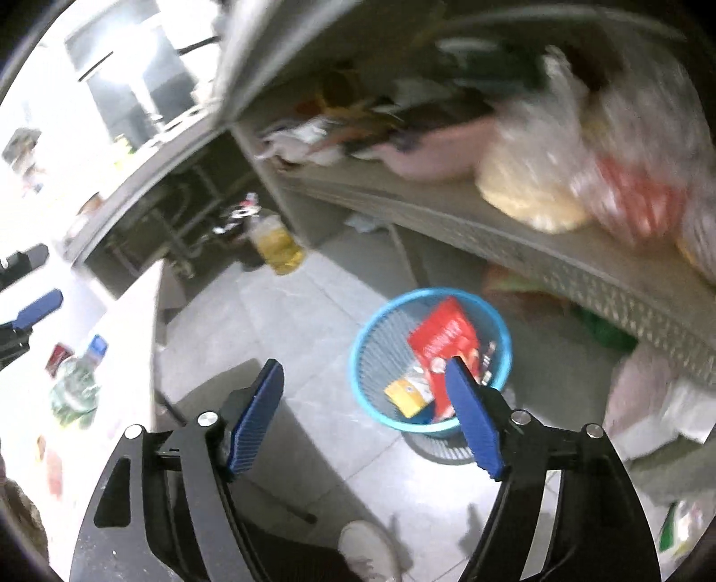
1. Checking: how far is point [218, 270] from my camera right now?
153.3 centimeters
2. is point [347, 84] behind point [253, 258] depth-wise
nope
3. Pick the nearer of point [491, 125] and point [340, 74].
point [491, 125]
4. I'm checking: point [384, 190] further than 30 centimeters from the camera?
yep
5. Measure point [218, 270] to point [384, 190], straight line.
139.5 centimeters
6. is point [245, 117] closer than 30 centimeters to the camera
nope
